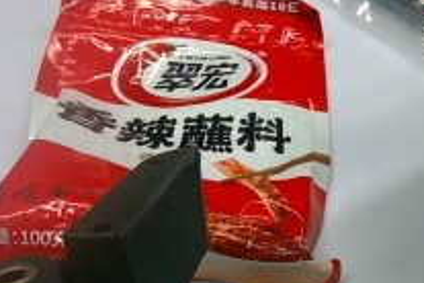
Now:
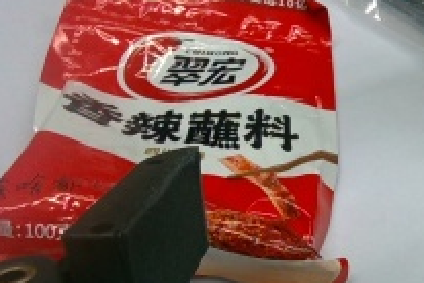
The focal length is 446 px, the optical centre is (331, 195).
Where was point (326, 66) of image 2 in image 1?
[319, 68]
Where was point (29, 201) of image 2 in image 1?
[24, 210]
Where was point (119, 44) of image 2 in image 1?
[113, 51]
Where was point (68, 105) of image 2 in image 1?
[63, 113]
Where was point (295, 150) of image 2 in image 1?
[288, 153]
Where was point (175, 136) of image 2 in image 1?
[168, 141]
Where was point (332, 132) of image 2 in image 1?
[325, 134]
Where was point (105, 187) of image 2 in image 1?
[100, 193]
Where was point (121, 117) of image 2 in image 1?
[116, 124]
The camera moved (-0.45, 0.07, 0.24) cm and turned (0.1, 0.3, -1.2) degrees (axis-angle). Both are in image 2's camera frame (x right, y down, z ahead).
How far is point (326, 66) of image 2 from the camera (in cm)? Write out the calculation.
Same point in image 1: (319, 68)
Lens distortion: small
Without the rotation = (319, 68) rotated by (-0.1, -0.3, 1.2) degrees = (319, 69)
Parallax in x = 319 − 326 = -7 px, too small to triangulate
Depth ≈ 27.0 cm
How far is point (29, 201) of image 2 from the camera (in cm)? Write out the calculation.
Same point in image 1: (24, 210)
Lens distortion: too large to triangulate
Depth ≈ 15.1 cm
